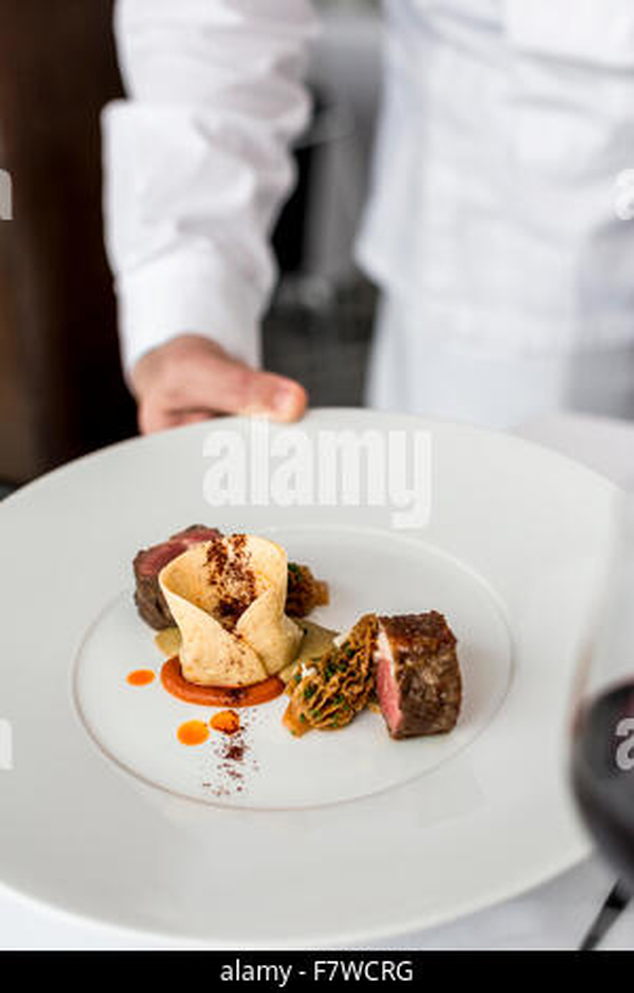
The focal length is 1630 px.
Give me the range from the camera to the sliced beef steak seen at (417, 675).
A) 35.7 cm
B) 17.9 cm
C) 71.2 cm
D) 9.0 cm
C) 71.2 cm
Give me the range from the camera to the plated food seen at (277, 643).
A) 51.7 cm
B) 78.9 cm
B) 78.9 cm
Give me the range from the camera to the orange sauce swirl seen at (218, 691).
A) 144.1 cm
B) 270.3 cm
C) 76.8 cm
C) 76.8 cm
